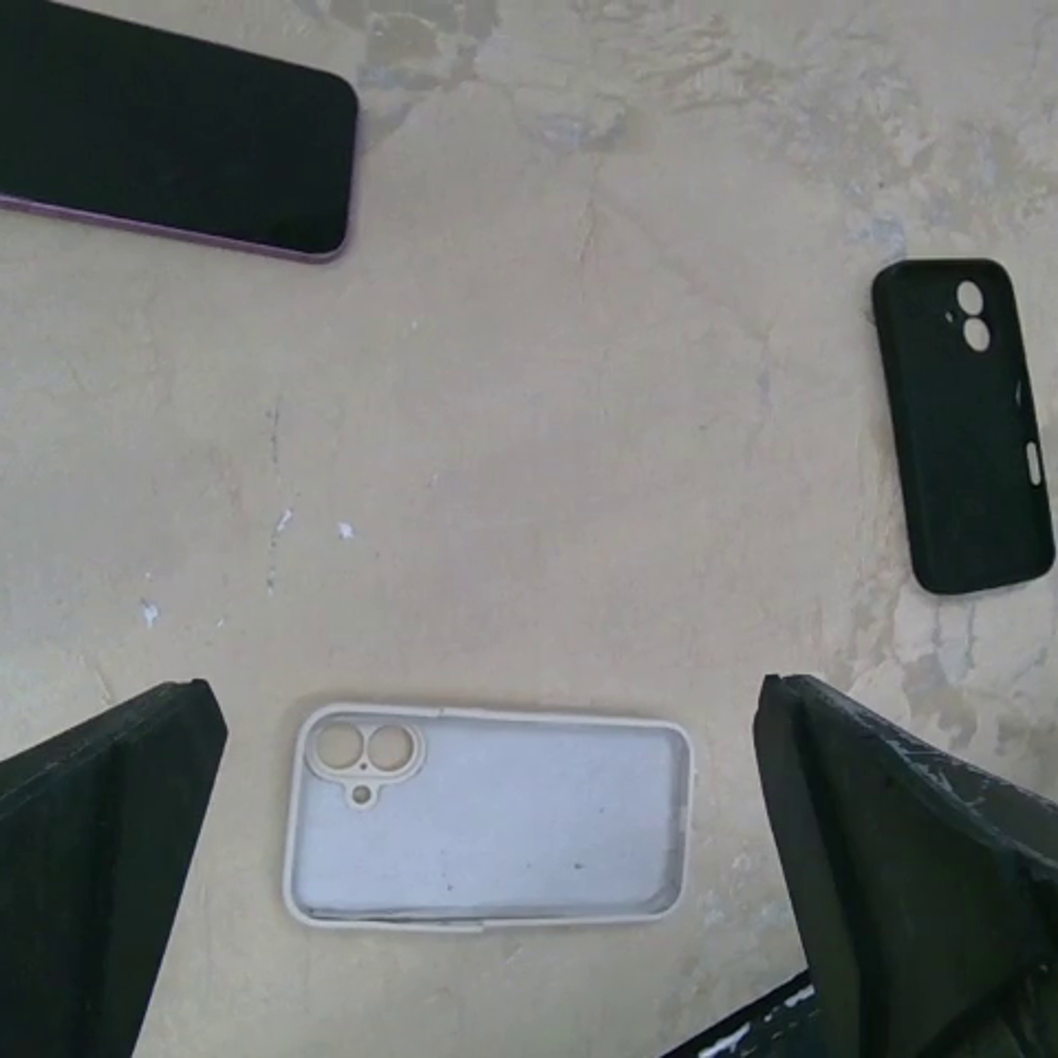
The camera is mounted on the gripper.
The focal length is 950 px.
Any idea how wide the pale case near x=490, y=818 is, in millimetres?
Roughly 80 mm
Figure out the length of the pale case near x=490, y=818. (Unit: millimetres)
Roughly 153 mm
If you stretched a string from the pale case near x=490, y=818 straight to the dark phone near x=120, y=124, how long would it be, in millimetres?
Roughly 274 mm
